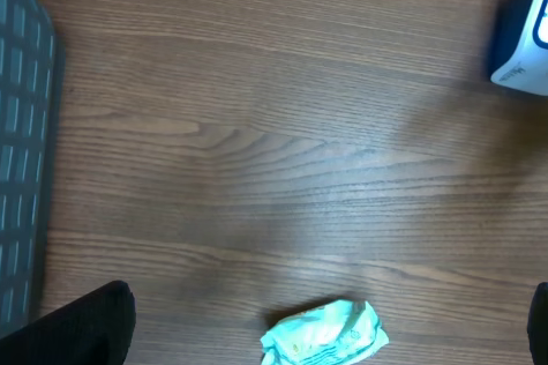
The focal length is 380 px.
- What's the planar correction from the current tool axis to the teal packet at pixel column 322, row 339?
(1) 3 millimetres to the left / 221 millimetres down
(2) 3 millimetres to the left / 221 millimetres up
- 1
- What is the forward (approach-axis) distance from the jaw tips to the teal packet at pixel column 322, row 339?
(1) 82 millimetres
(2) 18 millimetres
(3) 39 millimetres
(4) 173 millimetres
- 4
